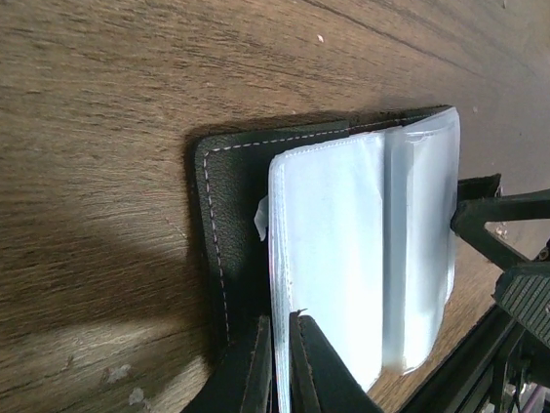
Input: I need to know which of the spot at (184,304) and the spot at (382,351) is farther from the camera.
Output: the spot at (382,351)
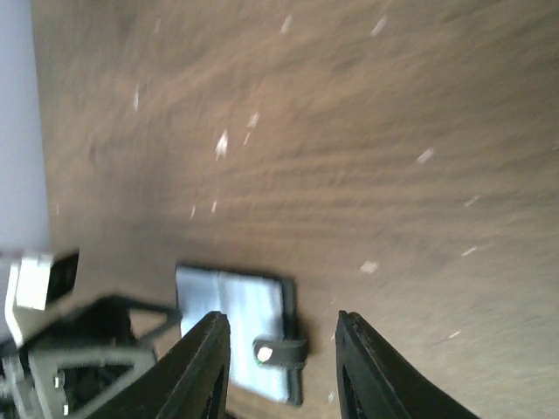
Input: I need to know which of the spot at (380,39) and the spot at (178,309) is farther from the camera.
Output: the spot at (178,309)
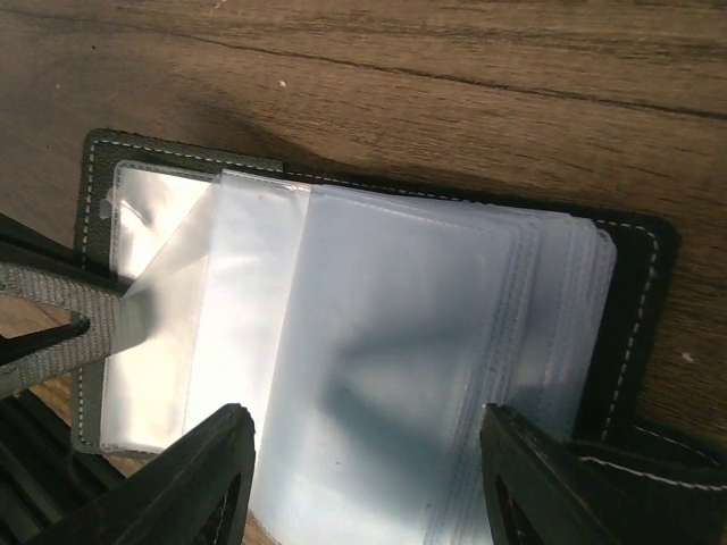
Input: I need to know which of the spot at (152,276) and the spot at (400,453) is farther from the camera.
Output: the spot at (152,276)
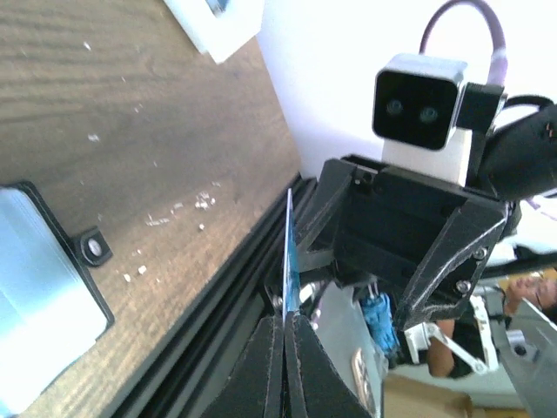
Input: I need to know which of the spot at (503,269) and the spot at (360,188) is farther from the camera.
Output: the spot at (503,269)
